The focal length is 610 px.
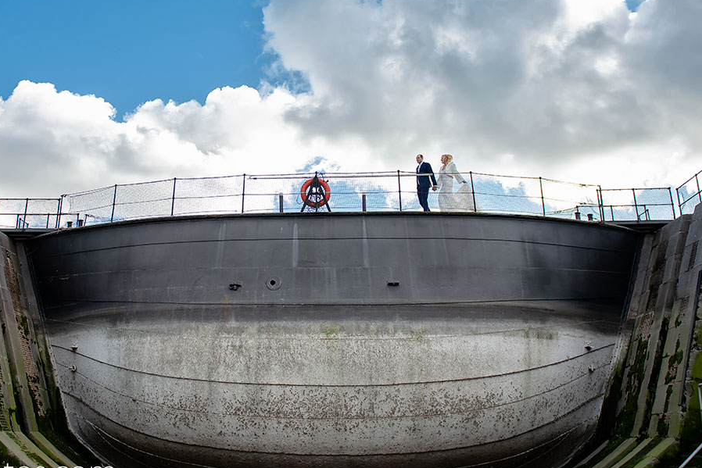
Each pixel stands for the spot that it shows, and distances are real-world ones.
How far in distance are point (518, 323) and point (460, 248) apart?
1.78 meters

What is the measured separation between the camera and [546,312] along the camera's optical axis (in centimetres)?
1224

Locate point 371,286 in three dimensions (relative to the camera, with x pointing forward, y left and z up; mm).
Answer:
(11715, -391, -999)

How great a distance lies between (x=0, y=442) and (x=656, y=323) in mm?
12530

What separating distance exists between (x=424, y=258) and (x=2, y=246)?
30.3 feet

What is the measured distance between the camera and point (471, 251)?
39.9 ft

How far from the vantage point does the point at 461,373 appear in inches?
446

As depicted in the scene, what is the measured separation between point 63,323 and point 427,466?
26.4 ft

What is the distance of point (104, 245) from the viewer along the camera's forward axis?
12.7 m

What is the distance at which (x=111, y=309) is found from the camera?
12.3 meters

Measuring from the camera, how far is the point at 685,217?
13.4 meters

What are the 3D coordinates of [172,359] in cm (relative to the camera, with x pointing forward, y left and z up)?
(1149, 338, -238)

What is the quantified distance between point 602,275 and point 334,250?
19.3 ft

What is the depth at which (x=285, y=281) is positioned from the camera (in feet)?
38.6

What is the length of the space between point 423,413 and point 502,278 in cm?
306

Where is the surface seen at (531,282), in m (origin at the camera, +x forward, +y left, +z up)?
(12.33, -3.59, -0.96)

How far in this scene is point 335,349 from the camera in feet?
37.1

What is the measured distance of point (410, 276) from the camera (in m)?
11.8
